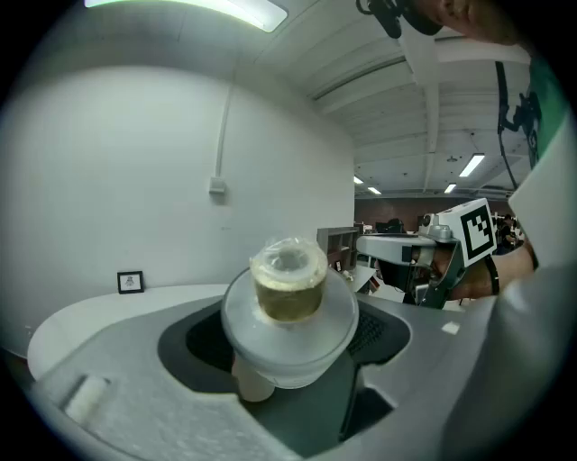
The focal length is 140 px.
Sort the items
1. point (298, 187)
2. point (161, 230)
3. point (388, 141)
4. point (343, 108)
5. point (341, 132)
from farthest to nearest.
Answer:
point (388, 141) > point (341, 132) > point (343, 108) > point (298, 187) > point (161, 230)

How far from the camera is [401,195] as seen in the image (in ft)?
17.760

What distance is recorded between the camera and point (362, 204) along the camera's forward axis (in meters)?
6.070

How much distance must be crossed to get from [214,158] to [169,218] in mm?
444

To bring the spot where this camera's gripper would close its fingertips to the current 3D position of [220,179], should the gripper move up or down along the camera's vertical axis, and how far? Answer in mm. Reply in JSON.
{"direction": "up", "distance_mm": 350}

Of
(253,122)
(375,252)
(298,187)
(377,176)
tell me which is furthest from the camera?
(377,176)

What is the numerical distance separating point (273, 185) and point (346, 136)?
1.941m

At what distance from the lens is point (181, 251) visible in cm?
65.3

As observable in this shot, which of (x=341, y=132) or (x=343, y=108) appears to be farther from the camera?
(x=341, y=132)

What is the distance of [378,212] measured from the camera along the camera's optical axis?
5.862 metres

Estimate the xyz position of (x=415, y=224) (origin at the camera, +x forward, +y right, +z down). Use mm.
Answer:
(4996, 5881, -215)

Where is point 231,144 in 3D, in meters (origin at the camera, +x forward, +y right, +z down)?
(0.792, -0.389, -0.574)

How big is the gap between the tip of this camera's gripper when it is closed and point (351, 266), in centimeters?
209.4

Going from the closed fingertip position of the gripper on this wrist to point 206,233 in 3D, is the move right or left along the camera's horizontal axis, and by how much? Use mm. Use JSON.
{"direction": "left", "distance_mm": 506}

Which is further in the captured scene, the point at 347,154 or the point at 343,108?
the point at 347,154

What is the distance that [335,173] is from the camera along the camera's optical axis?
68.09 inches

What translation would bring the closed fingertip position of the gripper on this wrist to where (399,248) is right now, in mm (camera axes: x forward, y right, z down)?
(36, 135, -29)

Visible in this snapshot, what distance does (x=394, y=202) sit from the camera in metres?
5.582

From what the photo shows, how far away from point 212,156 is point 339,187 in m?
1.612

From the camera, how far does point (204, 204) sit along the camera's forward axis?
0.726 meters

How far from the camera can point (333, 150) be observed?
65.84 inches

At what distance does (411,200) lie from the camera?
511.5cm

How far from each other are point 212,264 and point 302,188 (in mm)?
1012

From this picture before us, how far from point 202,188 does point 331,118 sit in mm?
2057

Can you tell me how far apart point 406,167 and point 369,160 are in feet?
5.211

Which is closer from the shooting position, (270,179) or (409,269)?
(409,269)

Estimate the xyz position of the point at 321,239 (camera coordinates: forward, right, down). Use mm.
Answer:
(1438, 350, 116)
